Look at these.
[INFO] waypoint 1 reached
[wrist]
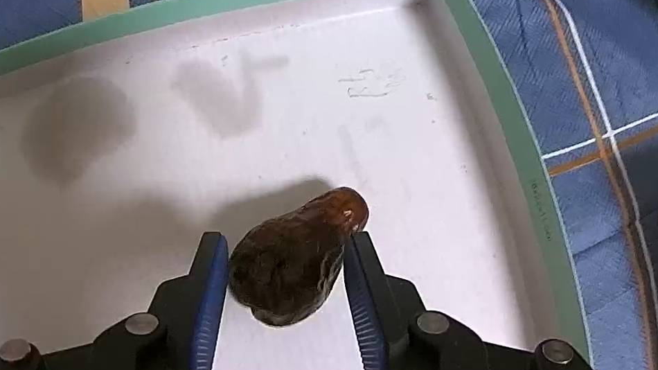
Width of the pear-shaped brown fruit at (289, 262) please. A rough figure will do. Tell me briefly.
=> About 1 in.
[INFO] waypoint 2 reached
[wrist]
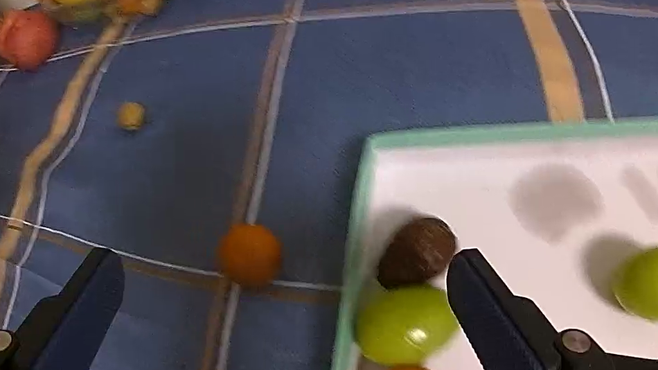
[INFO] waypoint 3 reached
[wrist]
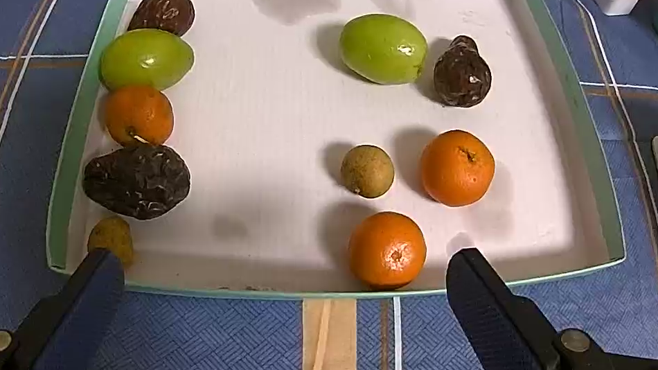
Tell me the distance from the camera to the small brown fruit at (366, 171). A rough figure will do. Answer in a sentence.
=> It's roughly 8 in from the lens.
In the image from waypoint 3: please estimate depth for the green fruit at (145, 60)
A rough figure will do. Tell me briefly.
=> 9 in, roughly.
